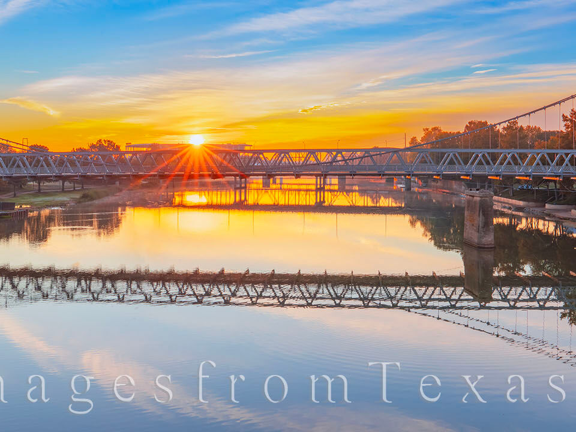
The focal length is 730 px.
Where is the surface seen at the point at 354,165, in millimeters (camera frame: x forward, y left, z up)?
(74093, -6593, 5099)

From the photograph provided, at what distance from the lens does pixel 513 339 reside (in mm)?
27025

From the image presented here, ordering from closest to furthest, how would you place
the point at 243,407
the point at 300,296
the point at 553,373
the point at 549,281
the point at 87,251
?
the point at 243,407 → the point at 553,373 → the point at 300,296 → the point at 549,281 → the point at 87,251

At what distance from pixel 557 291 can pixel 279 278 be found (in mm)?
14061

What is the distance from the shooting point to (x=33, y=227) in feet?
220

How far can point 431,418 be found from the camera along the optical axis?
59.8 feet

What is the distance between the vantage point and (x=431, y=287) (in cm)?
3845

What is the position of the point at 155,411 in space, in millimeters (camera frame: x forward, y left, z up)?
(18081, 3320, -4909)

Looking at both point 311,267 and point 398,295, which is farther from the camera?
point 311,267

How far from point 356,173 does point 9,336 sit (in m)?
49.4

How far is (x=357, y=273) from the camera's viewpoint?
4198 cm

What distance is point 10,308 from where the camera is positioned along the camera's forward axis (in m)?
30.8

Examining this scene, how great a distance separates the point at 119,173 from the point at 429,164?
32.7m

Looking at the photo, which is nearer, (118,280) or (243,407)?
(243,407)

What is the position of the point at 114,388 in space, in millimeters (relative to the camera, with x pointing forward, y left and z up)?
(19849, 4785, -4766)

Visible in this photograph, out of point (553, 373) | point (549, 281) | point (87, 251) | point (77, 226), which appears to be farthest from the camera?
point (77, 226)

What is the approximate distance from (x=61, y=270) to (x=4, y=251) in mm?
10552

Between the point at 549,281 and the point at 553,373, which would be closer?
the point at 553,373

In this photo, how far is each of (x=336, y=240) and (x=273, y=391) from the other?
41195 millimetres

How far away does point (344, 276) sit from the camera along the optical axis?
134ft

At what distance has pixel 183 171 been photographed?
234 ft

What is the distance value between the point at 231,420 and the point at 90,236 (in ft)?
150

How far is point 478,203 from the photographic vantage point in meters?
54.7
